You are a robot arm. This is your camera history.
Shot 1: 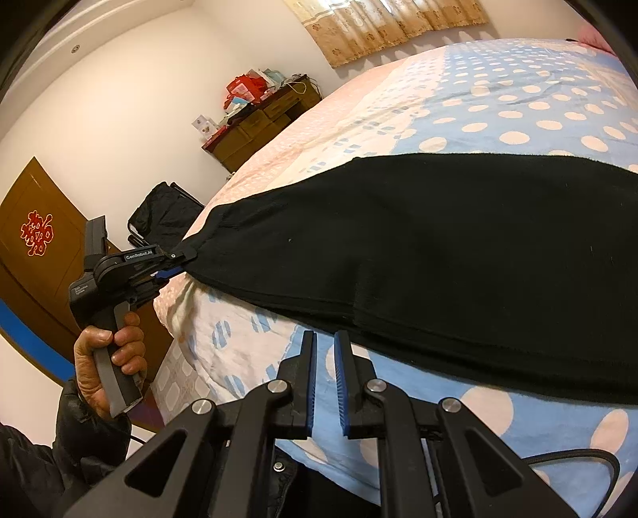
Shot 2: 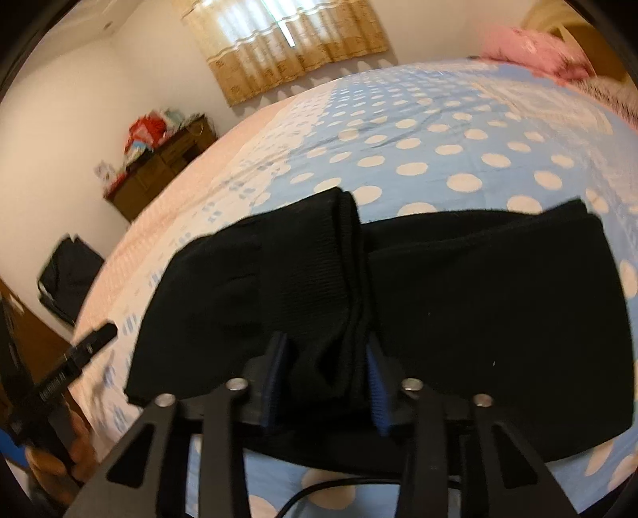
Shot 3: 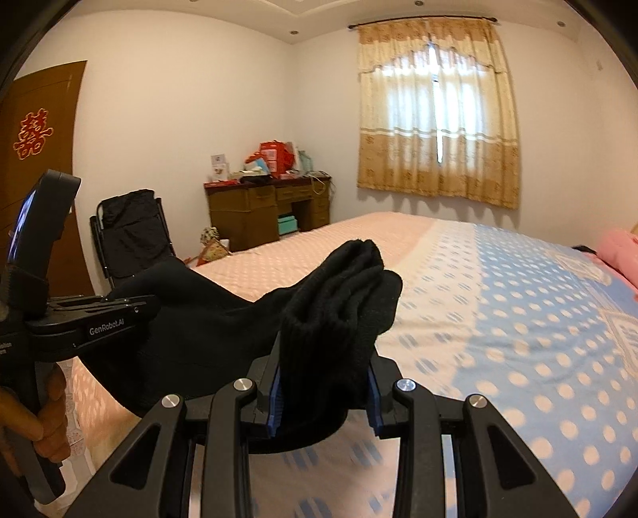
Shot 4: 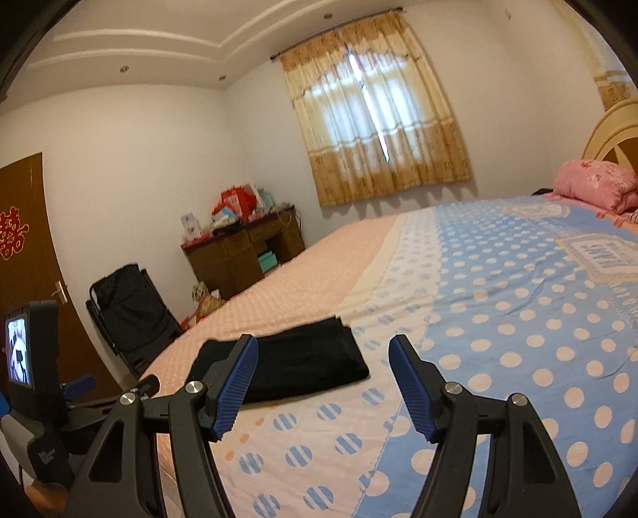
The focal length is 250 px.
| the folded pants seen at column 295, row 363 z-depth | 338 mm |
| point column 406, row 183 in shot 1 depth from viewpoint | 172 mm |
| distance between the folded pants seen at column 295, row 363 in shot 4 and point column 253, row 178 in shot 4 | 2776 mm |
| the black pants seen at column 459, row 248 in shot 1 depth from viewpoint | 120 mm |
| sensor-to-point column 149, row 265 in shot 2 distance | 297 mm |
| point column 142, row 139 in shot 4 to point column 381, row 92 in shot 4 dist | 2241 mm |
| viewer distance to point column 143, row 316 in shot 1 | 1453 mm |
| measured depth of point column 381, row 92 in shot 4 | 1737 mm |
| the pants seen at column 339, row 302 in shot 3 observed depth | 94 mm |
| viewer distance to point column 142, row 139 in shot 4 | 1548 mm |
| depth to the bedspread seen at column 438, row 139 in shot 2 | 223 mm |
